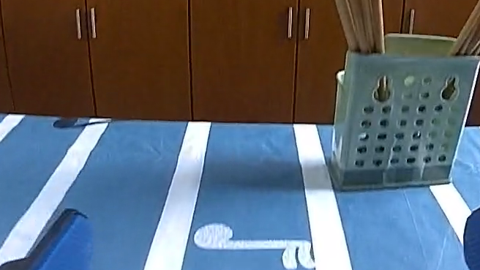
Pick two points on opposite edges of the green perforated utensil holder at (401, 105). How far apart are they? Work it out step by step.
Physical size ≈ 15.7 cm
Edge pixels: (399, 186), (412, 35)
Apparent size = sqrt((412 - 399)^2 + (186 - 35)^2) = 152 px
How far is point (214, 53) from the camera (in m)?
1.604
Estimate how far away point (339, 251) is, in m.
0.357
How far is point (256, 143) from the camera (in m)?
0.529
